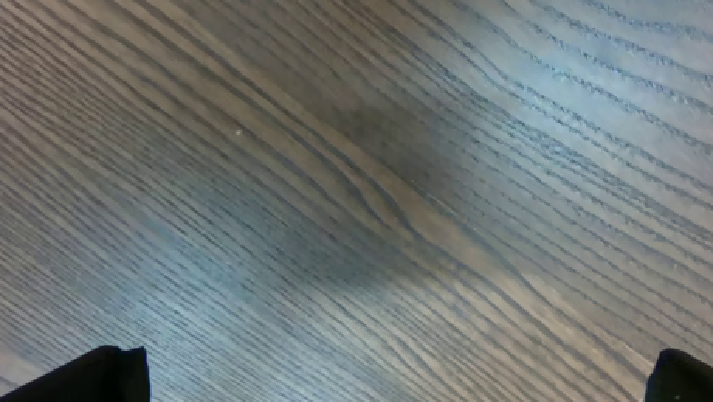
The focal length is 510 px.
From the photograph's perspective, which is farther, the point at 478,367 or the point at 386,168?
the point at 478,367

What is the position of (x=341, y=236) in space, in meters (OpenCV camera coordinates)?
(-0.005, 0.014, 0.195)

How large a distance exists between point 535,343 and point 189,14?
181mm

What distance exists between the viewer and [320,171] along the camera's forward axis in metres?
0.19

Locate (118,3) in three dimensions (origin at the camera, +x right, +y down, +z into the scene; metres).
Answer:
(-0.082, -0.068, 0.177)

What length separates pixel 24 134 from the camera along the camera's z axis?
0.19 metres

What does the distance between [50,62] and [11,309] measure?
0.10m

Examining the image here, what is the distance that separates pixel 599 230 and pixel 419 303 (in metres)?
0.07

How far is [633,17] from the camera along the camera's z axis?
166 millimetres

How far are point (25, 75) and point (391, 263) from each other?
0.496ft

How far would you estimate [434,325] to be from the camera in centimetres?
20.3

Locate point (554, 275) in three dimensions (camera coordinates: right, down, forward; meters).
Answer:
(0.077, 0.029, 0.193)

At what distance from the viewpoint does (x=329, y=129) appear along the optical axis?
184 millimetres

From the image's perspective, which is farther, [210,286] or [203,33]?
[210,286]

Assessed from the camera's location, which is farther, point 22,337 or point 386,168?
point 22,337

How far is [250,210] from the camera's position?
0.20 metres

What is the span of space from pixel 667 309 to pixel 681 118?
0.08m

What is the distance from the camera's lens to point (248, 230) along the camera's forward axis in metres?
0.20

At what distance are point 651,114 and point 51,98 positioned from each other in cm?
21.7

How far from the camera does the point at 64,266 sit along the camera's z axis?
0.679 feet

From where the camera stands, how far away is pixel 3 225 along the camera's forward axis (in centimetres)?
20.4
